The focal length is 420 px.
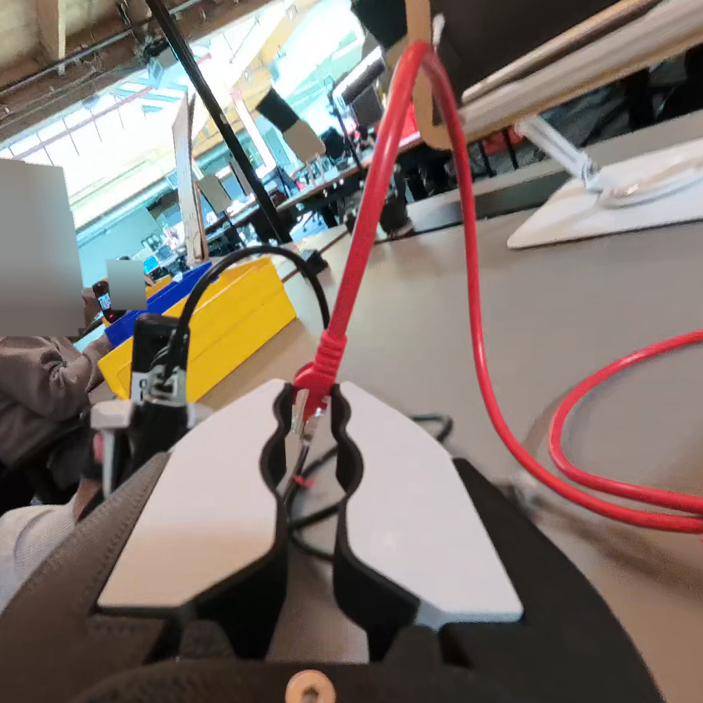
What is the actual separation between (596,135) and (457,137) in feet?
11.19

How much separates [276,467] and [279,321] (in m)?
0.57

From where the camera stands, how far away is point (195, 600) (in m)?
0.06

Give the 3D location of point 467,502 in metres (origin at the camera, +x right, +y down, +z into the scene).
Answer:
(0.023, 0.031, 0.083)

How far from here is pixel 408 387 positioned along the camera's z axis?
1.167ft

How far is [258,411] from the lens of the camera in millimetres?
108

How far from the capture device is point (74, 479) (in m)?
1.01

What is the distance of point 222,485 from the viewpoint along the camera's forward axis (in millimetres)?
81

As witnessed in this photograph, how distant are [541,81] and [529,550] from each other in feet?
1.28

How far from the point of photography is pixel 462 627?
0.06 metres

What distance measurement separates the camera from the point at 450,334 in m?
0.40

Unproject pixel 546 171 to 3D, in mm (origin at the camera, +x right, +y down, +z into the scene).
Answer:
(269, -243, 662)

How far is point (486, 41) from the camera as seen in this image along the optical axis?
0.41 m

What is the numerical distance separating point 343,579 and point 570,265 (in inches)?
15.66

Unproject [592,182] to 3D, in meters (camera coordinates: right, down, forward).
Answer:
(0.251, -0.171, 0.502)

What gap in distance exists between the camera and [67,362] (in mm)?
1025

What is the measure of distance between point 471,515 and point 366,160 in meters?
2.63

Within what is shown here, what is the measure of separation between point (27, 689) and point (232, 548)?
32 millimetres
